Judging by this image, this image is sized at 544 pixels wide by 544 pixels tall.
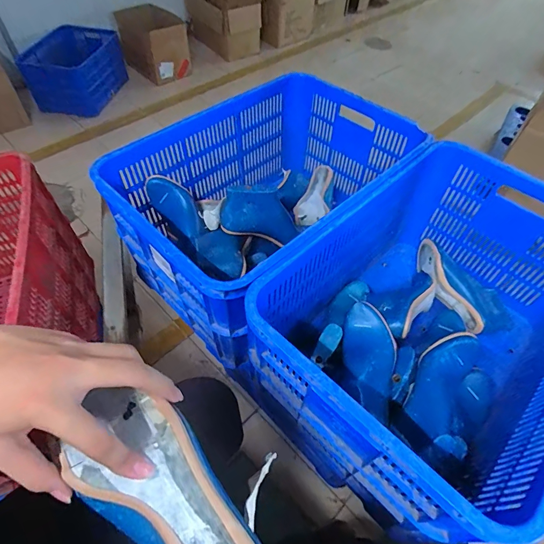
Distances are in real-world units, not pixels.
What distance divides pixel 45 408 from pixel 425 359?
603mm

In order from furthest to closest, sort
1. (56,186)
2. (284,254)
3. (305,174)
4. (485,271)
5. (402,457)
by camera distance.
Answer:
(56,186), (305,174), (485,271), (284,254), (402,457)

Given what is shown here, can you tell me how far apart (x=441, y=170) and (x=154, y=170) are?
655mm

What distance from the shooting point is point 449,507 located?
1.265 feet

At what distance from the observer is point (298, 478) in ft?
3.833

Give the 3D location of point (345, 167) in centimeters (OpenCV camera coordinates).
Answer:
(20.0, -28.2, 97.4)

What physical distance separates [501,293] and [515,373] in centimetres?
21.5

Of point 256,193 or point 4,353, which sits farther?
point 256,193

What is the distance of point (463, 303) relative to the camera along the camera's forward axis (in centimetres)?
82.7

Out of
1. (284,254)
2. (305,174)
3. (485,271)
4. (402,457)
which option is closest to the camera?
(402,457)

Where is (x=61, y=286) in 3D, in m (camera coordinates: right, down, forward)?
(-0.470, 0.032, 0.803)

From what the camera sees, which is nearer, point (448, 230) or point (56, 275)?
point (56, 275)

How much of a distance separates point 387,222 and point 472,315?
287 millimetres

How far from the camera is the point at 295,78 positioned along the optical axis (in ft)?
3.031

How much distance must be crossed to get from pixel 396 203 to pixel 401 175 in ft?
0.341

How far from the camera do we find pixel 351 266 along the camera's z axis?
31.66 inches

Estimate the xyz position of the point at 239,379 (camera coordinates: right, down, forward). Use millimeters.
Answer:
(-126, 417, 1395)

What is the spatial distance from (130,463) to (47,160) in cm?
273.4

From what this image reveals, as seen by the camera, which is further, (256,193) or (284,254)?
(256,193)

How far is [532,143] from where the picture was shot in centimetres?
145.0

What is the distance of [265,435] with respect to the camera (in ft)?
4.146

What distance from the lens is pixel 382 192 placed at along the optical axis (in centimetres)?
66.8

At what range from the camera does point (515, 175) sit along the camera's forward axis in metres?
0.723
